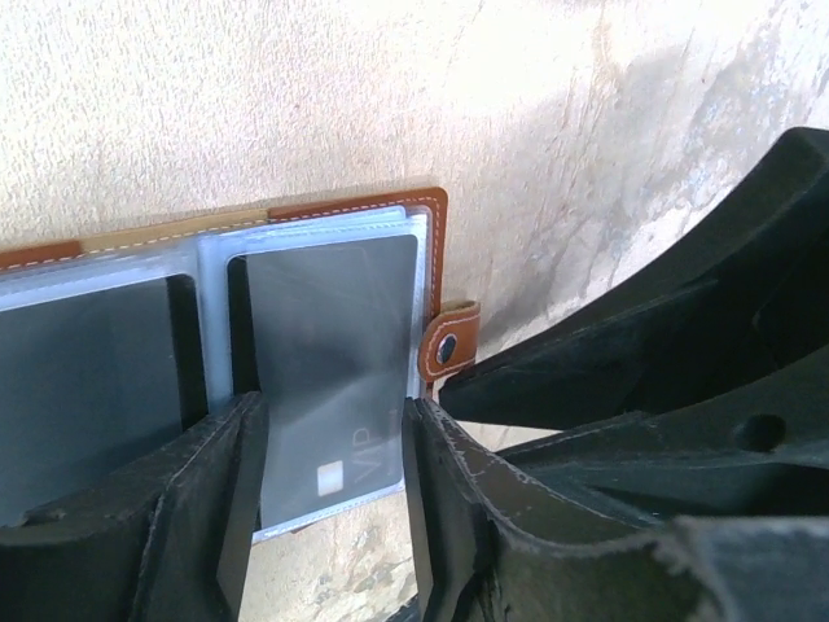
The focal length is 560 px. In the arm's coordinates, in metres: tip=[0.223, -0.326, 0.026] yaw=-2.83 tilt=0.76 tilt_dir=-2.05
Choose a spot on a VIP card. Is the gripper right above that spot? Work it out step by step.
VIP card: at (329, 324)
Spot straight below the gripper: (308, 388)
Offset right in the picture ≈ 0.007 m
Offset up in the picture ≈ 0.019 m
Picture right, in the arm's axes = (cos(yaw), sin(yaw)) = (cos(-2.83), sin(-2.83)) = (-0.952, -0.307)
Picture up, in the arm's axes = (-sin(yaw), cos(yaw)) = (0.307, -0.952)
Move = offset right × picture right + offset up × picture up = 0.007 × (-0.952, -0.307) + 0.019 × (0.307, -0.952) = (-0.001, -0.020) m
Target = tip + move = (0.223, -0.326) + (-0.001, -0.020) = (0.222, -0.346) m
Length of the move = √((-0.001)² + (-0.020)²) = 0.02002 m
Lined up (within 0.02 m)? 0.02002 ≥ 0.02, so no
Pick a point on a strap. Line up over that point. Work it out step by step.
Strap: at (446, 344)
Spot straight below the gripper: (308, 388)
Offset right in the picture ≈ 0.052 m
Offset up in the picture ≈ 0.003 m
Picture right, in the arm's axes = (cos(yaw), sin(yaw)) = (cos(-2.83), sin(-2.83)) = (-0.952, -0.307)
Picture up, in the arm's axes = (-sin(yaw), cos(yaw)) = (0.307, -0.952)
Move = offset right × picture right + offset up × picture up = 0.052 × (-0.952, -0.307) + 0.003 × (0.307, -0.952) = (-0.049, -0.019) m
Target = tip + move = (0.223, -0.326) + (-0.049, -0.019) = (0.174, -0.345) m
Length of the move = √((-0.049)² + (-0.019)²) = 0.053 m
Lined up before moving (within 0.02 m)? 0.053 ≥ 0.02, so no
